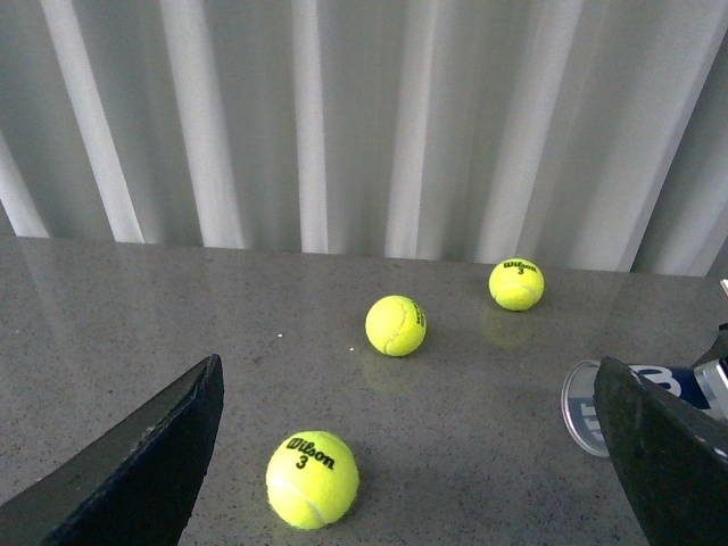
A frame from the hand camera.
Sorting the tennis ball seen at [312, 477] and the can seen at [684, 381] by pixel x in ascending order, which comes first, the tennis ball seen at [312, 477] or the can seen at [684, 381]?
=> the tennis ball
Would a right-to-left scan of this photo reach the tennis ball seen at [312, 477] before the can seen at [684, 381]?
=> no
